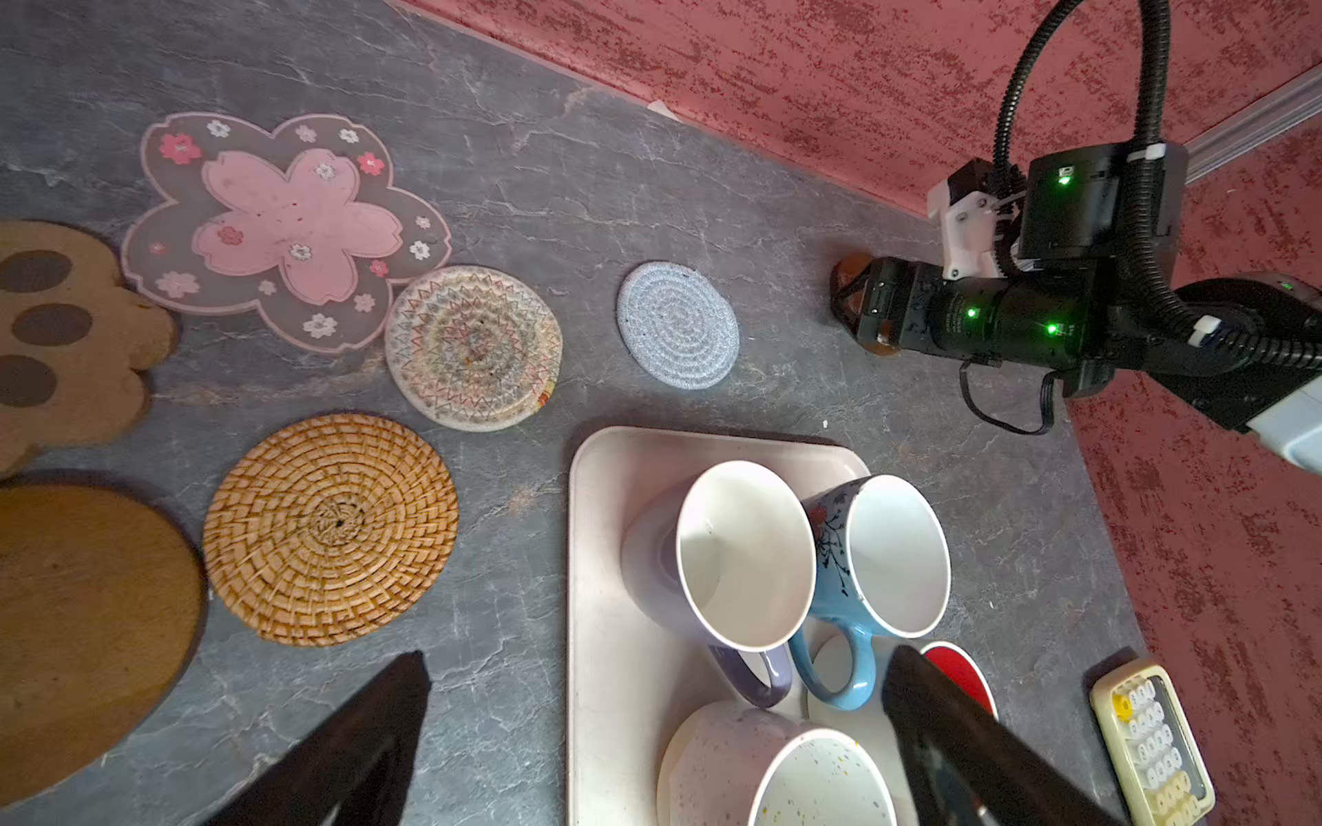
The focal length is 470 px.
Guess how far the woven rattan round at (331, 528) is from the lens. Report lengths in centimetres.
23.5
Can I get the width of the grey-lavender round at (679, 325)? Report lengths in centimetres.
10.9
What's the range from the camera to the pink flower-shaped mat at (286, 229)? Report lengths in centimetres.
27.0
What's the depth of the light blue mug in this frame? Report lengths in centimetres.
24.8
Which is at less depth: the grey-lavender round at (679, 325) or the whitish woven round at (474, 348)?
whitish woven round
